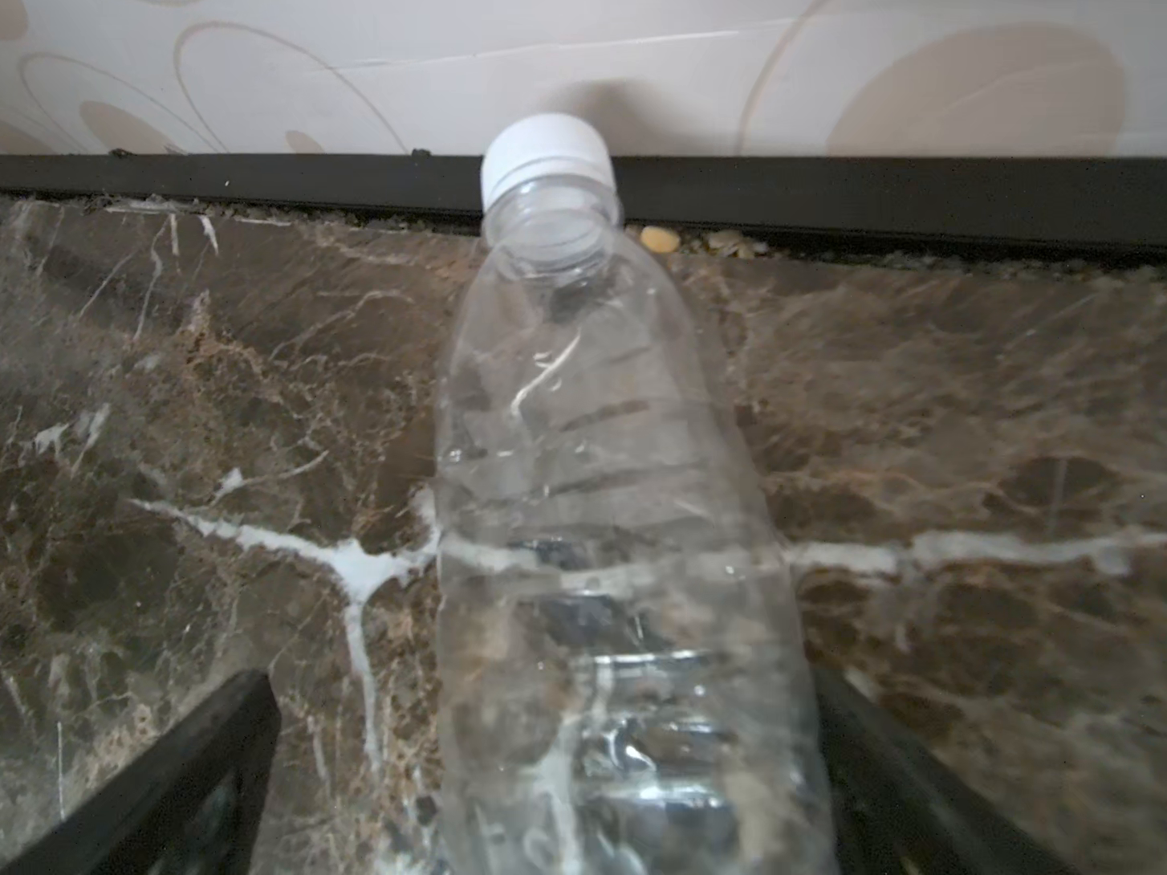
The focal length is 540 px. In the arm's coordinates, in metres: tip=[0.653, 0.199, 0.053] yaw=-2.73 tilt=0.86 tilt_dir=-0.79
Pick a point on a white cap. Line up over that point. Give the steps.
White cap: at (546, 144)
Spot straight below the gripper: (576, 670)
Gap right in the picture ≈ 0.006 m (as if seen from straight overhead; perspective puts the point's pixel left of the landing spot)
Gap up in the picture ≈ 0.106 m
Picture right, in the arm's axes = (cos(yaw), sin(yaw)) = (cos(-2.73), sin(-2.73)) = (-0.916, -0.400)
Picture up, in the arm's axes = (-sin(yaw), cos(yaw)) = (0.400, -0.916)
Move = gap right * picture right + gap up * picture up = 0.006 * (-0.916, -0.400) + 0.106 * (0.400, -0.916) = (0.037, -0.099) m
Target = tip + move = (0.653, 0.199) + (0.037, -0.099) = (0.690, 0.100) m
Length of the move = sqrt(0.037^2 + (-0.099)^2) = 0.106 m
Lined up before moving (within 0.02 m)? 0.106 >= 0.02, so no
